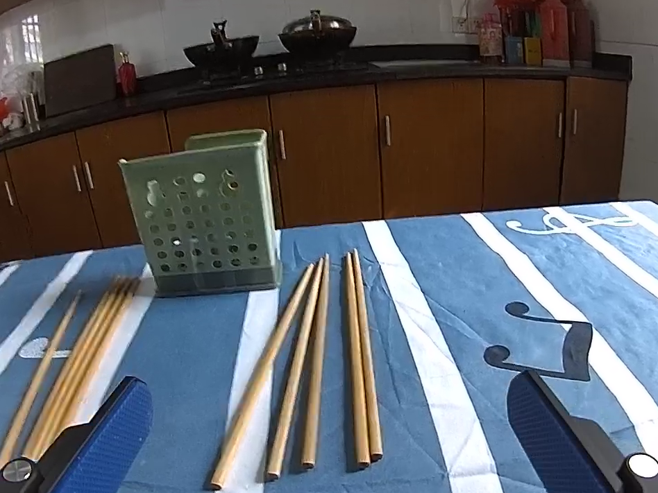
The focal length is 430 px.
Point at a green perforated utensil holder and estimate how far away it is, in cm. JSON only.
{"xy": [202, 209], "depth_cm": 37.1}
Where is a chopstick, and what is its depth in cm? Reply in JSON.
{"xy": [245, 410], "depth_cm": 26.4}
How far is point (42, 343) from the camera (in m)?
0.34
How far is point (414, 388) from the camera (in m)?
0.28
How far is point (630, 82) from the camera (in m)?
1.44
